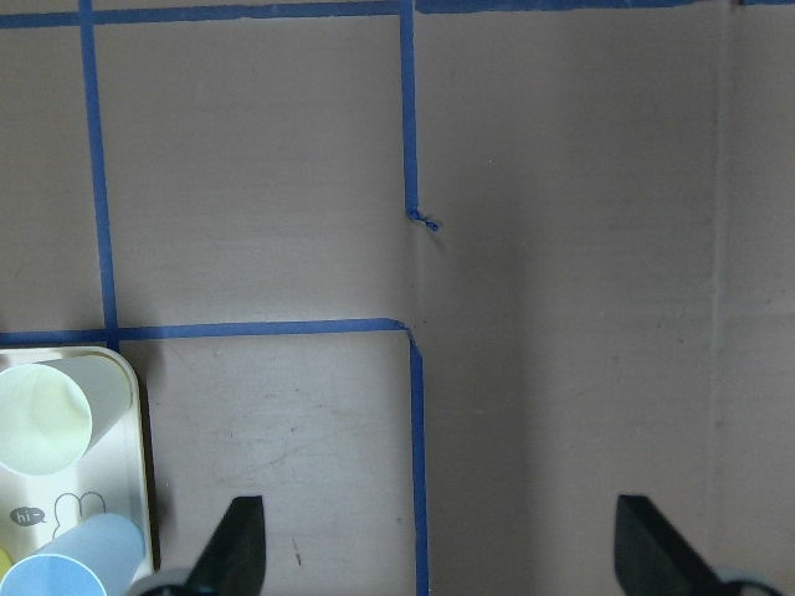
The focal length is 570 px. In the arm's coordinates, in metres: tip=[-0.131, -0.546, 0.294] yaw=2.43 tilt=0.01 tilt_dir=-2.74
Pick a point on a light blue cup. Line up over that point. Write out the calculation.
Light blue cup: pixel (92, 559)
Spot straight below the gripper: (414, 337)
Gap right in the image ≈ -0.228 m
Gap up in the image ≈ -0.143 m
Image right, in the arm's axes = (cos(yaw), sin(yaw)) = (cos(2.43), sin(2.43)) = (-0.757, 0.653)
Image up, in the arm's axes = (-sin(yaw), cos(yaw)) = (-0.653, -0.757)
Move = gap right × image right + gap up × image up = -0.228 × (-0.757, 0.653) + (-0.143) × (-0.653, -0.757) = (0.266, -0.041) m
New position = tip + move = (-0.131, -0.546) + (0.266, -0.041) = (0.135, -0.587) m
Length of the move = √(0.266² + (-0.041)²) = 0.269 m
Lined up already (within 0.02 m)? 0.269 ≥ 0.02, so no
